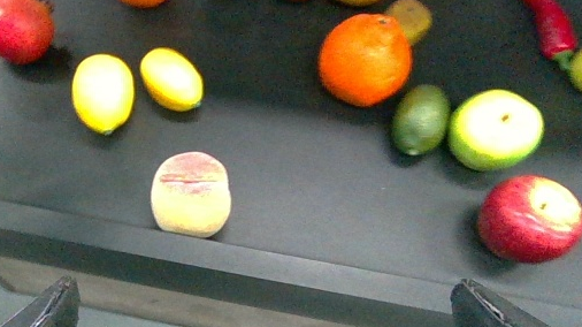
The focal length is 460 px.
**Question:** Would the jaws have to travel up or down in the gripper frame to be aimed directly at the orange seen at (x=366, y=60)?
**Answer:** Down.

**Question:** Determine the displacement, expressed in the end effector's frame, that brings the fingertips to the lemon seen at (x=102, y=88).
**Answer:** Left 13.3 centimetres; down 7.2 centimetres; forward 38.1 centimetres.

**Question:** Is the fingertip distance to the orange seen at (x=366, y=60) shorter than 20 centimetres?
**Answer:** No.

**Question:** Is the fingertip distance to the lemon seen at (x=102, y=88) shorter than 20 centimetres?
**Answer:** No.

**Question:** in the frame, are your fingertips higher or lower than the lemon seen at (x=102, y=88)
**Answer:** Lower.

